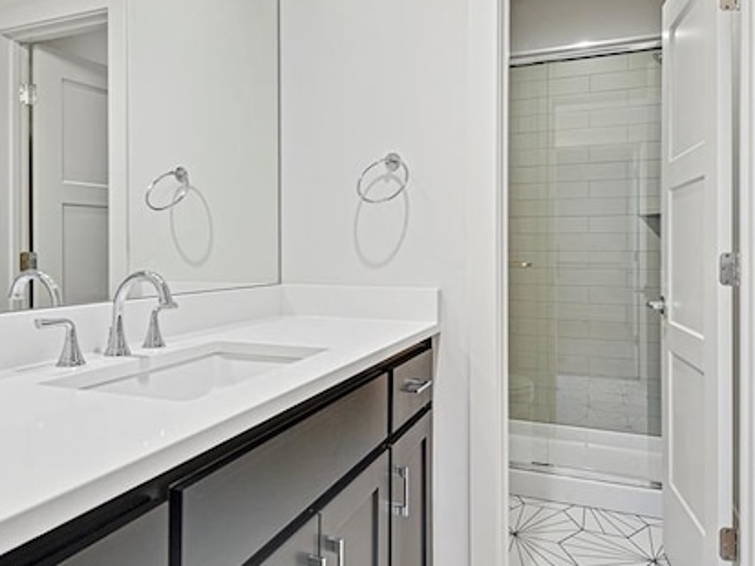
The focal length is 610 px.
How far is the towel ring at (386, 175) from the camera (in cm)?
182.2
